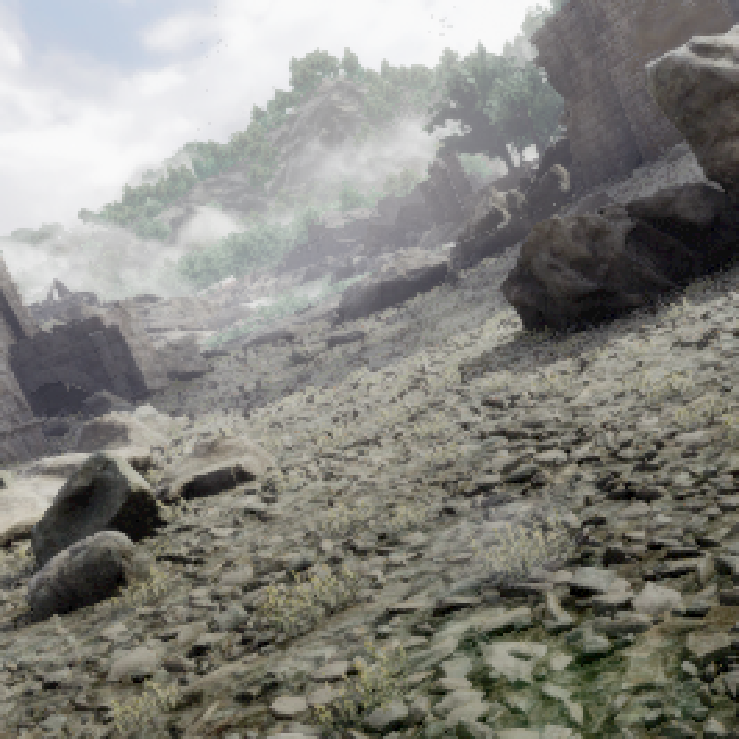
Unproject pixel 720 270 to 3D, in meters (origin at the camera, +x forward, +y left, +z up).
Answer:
(12.40, -5.14, 1.42)

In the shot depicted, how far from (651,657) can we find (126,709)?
2360 mm

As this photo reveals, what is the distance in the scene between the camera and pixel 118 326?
29.6 metres

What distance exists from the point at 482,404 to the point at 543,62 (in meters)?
30.8

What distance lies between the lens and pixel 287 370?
2740 centimetres

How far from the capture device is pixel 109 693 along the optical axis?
14.7ft

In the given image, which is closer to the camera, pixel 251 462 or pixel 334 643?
pixel 334 643

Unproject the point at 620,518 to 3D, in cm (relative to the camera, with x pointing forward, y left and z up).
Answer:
(435, -130, -76)

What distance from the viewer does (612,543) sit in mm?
4051

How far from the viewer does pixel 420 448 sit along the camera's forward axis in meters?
8.41

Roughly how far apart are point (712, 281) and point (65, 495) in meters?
8.60

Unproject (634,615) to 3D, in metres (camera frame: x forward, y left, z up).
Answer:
(3.05, -0.97, -0.89)

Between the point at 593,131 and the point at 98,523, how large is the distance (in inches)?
1276

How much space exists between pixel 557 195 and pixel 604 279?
26.9m

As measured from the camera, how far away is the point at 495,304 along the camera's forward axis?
25.3 meters

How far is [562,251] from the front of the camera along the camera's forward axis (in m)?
13.3

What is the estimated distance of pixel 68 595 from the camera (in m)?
6.43

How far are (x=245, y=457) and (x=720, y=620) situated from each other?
7.79 metres

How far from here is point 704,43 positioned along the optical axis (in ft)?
42.9
